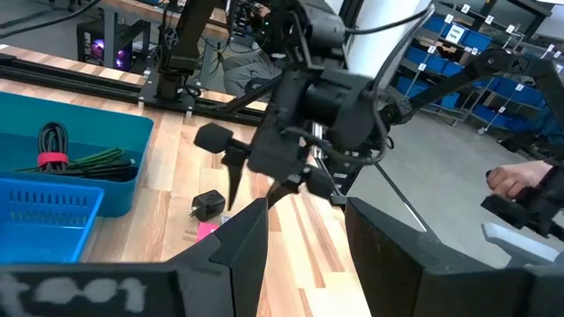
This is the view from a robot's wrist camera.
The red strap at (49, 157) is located 43 cm from the end effector's fingertips.
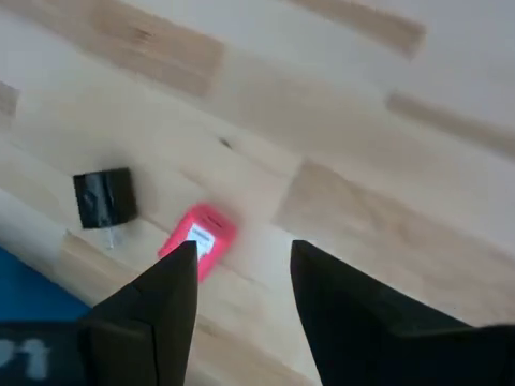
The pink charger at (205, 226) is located 10 cm from the end effector's fingertips.
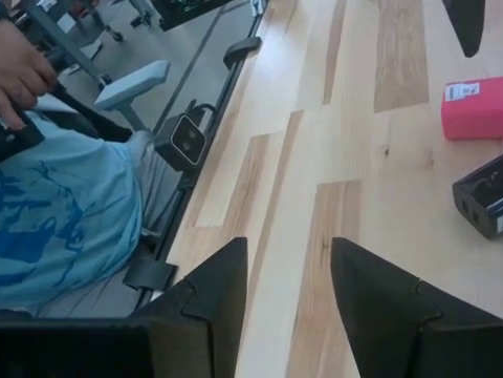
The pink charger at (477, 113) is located 19 cm from the end effector's fingertips.
